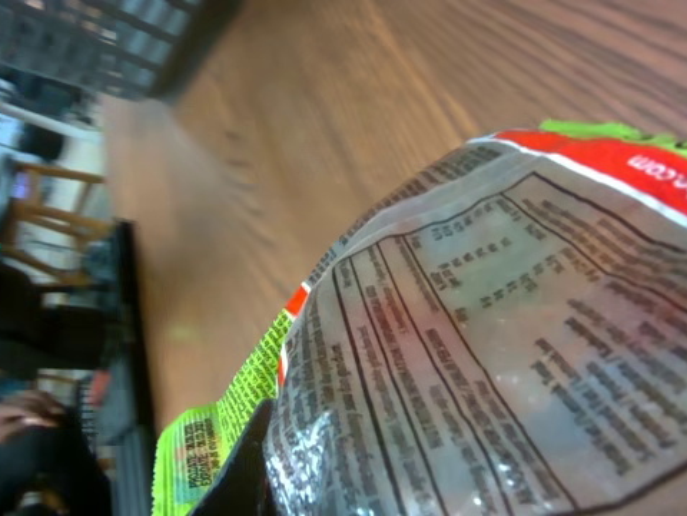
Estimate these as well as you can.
Query: Of the surface at (679, 75) and the surface at (55, 27), which one is farther from the camera? Use a full sentence.
Result: Checking the surface at (55, 27) against the surface at (679, 75), the farther from the camera turns out to be the surface at (55, 27).
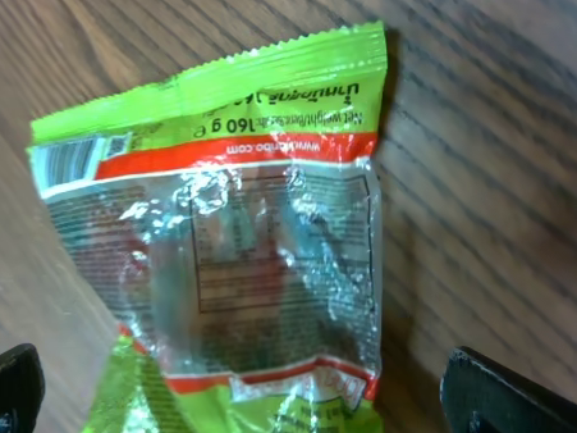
Query: Of the surface at (178, 272) and the surface at (79, 7), which one is farther from the camera? Use a full sentence.
Result: Checking the surface at (79, 7) against the surface at (178, 272), the farther from the camera turns out to be the surface at (79, 7).
